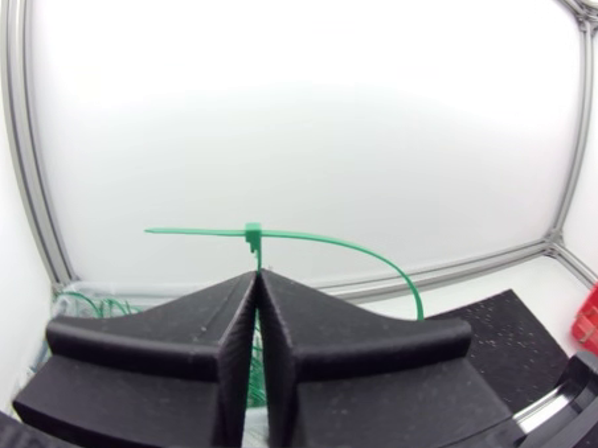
point 455,185 camera range	22.3 inches
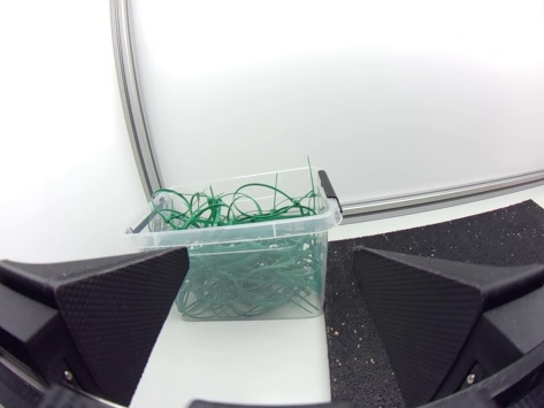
point 473,214 camera range	19.2 inches
